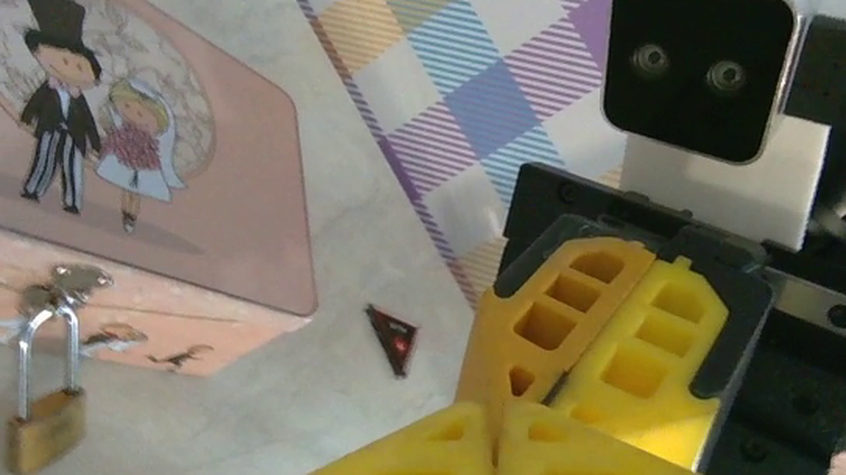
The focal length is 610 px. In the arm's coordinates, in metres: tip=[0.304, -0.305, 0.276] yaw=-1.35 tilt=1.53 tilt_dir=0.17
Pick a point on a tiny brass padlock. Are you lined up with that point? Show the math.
Tiny brass padlock: at (39, 422)
Spot straight below the gripper: below the image
Error right in the image ≈ -0.009 m
Error up in the image ≈ 0.113 m
Image right, in the arm's axes = (cos(yaw), sin(yaw)) = (cos(-1.35), sin(-1.35)) = (0.219, -0.976)
Image up, in the arm's axes = (-sin(yaw), cos(yaw)) = (0.976, 0.219)
Move = error right * image right + error up * image up = -0.009 * (0.219, -0.976) + 0.113 * (0.976, 0.219) = (0.108, 0.034) m
Goal = tip + move = (0.304, -0.305) + (0.108, 0.034) = (0.412, -0.271) m
Length of the move = sqrt(0.108^2 + 0.034^2) = 0.113 m
Lined up (within 0.02 m)? 0.113 >= 0.02, so no
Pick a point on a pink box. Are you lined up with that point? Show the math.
Pink box: at (156, 112)
Spot straight below the gripper: below the image
Error right in the image ≈ -0.072 m
Error up in the image ≈ 0.228 m
Image right, in the arm's axes = (cos(yaw), sin(yaw)) = (cos(-1.35), sin(-1.35)) = (0.219, -0.976)
Image up, in the arm's axes = (-sin(yaw), cos(yaw)) = (0.976, 0.219)
Move = error right * image right + error up * image up = -0.072 * (0.219, -0.976) + 0.228 * (0.976, 0.219) = (0.207, 0.120) m
Goal = tip + move = (0.304, -0.305) + (0.207, 0.120) = (0.511, -0.185) m
Length of the move = sqrt(0.207^2 + 0.120^2) = 0.239 m
Lined up (within 0.02 m)? 0.239 >= 0.02, so no
